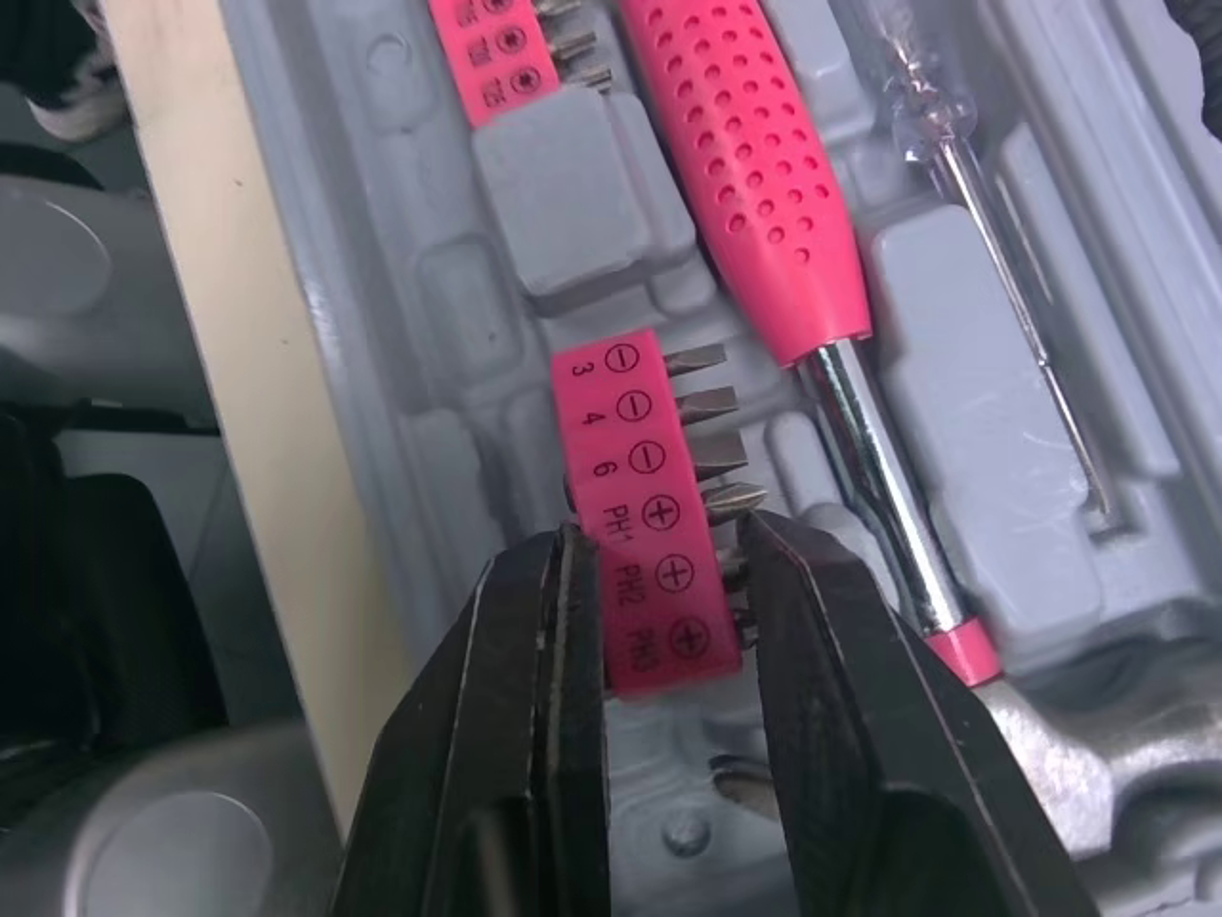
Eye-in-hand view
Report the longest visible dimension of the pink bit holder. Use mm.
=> Best guess, 48 mm.
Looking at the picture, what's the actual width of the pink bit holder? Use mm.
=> I'd estimate 16 mm.
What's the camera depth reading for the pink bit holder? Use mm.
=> The depth is 102 mm.
